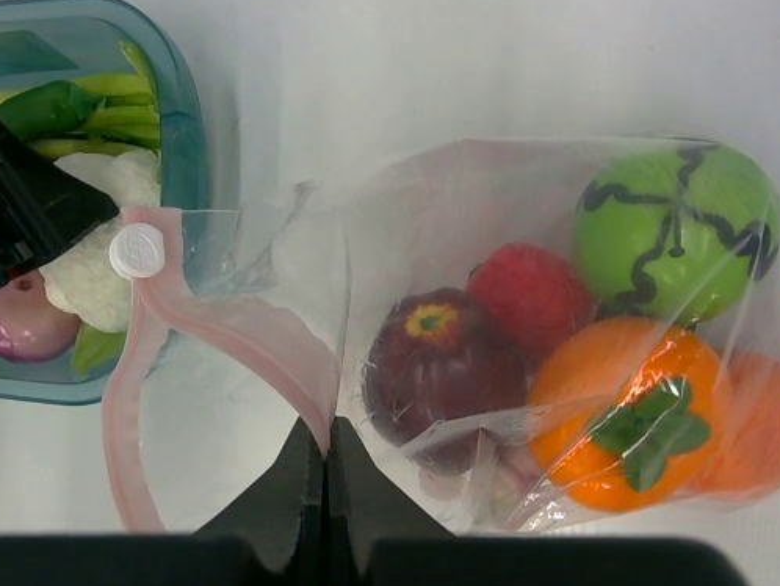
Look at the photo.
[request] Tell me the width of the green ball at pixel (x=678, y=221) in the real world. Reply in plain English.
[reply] To grasp the green ball at pixel (x=678, y=221), the gripper must open about 9.5 centimetres.
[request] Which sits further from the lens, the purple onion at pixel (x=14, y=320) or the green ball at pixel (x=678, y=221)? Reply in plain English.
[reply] Of the green ball at pixel (x=678, y=221) and the purple onion at pixel (x=14, y=320), the one sitting further away is the purple onion.
